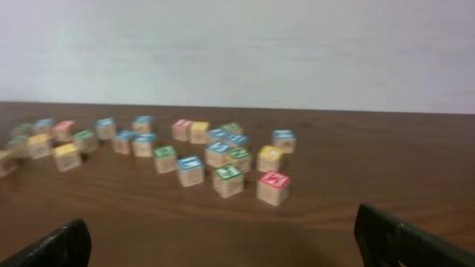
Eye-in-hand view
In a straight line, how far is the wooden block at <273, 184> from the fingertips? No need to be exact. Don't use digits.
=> Twenty-six centimetres.
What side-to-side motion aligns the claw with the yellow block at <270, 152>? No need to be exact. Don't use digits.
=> Nine centimetres right.
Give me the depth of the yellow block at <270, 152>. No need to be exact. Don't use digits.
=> Forty centimetres.
